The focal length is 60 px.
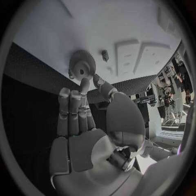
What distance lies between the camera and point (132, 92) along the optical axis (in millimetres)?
431

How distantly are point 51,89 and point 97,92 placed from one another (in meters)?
0.260

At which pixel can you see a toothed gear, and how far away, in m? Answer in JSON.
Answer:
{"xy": [81, 65], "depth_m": 0.096}

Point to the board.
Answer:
(45, 32)

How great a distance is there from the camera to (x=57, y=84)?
198mm

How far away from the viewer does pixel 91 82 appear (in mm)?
219

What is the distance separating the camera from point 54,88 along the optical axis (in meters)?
0.214

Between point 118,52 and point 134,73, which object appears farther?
point 134,73

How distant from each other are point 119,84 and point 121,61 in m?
0.154

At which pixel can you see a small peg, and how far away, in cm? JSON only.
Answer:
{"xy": [106, 54], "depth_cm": 9.7}

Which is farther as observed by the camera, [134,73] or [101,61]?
[134,73]

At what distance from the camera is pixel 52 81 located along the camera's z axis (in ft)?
0.558

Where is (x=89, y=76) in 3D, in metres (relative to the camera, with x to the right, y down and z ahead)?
(-0.014, -0.037, 0.118)

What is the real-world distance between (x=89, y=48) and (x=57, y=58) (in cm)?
7.5

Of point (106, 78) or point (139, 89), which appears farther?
point (139, 89)

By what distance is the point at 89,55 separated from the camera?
9.7cm

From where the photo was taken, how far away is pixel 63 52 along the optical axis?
0.088 m

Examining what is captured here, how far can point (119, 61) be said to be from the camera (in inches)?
4.68

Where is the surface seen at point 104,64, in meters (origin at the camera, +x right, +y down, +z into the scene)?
(0.022, -0.072, 0.136)
